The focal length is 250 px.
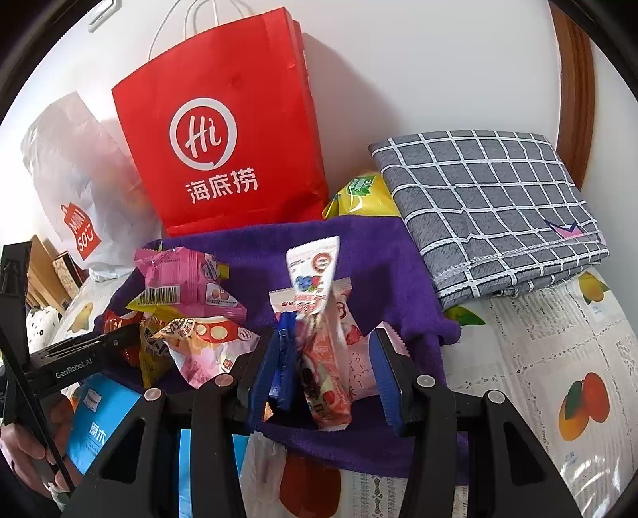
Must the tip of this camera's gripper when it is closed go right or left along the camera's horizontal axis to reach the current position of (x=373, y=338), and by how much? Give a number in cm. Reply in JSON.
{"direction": "right", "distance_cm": 2.1}

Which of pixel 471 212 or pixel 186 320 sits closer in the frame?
pixel 186 320

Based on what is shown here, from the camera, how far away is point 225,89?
0.176 meters

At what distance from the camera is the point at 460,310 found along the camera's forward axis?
7.28 inches

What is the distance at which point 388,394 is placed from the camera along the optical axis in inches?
3.10

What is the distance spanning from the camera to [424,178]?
0.250 meters

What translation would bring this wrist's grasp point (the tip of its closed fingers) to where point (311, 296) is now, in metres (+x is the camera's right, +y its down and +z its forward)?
(-0.009, -0.021, 0.019)

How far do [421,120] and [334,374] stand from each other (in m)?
0.342

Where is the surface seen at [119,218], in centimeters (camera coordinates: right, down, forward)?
(-29.3, -7.4, 25.3)

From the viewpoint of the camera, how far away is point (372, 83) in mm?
254

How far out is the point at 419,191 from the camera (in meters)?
0.234

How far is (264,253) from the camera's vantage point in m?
0.274

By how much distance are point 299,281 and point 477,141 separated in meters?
0.313

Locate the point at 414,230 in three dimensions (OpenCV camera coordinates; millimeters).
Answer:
(82, -37, 214)

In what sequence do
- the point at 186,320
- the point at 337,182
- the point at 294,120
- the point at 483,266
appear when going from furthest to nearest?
the point at 337,182 > the point at 294,120 > the point at 483,266 > the point at 186,320

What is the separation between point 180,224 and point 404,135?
1.110ft

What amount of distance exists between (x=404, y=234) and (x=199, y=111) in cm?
24.2

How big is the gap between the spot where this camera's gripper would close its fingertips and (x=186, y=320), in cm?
9.2

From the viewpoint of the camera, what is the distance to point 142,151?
0.210 m

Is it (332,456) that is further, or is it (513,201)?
(513,201)

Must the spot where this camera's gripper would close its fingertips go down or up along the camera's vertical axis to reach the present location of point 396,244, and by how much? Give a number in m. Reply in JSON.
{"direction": "up", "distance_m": 0.061}

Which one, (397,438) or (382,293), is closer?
(397,438)

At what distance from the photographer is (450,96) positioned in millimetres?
251

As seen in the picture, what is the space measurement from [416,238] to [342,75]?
0.786ft

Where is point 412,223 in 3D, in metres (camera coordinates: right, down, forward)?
(0.082, -0.044, 0.217)

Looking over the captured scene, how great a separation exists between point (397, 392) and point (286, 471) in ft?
0.348

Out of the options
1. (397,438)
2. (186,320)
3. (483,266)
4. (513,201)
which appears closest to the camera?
(397,438)
